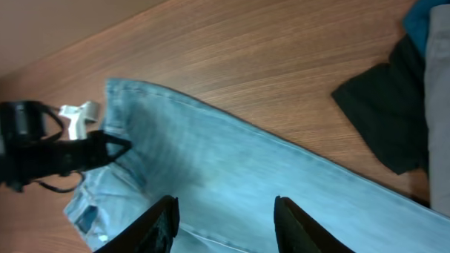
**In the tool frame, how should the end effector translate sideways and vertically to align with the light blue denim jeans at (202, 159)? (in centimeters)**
left: 4.7, down: 19.0

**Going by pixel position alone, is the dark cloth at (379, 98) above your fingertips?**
yes

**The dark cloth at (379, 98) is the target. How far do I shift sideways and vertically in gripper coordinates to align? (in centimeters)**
right: 21.8, down: 4.4

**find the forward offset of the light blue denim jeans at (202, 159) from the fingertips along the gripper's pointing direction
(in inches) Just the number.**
12.4

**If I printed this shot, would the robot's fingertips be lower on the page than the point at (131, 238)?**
no

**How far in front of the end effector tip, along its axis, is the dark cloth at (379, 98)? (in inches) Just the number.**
10.0

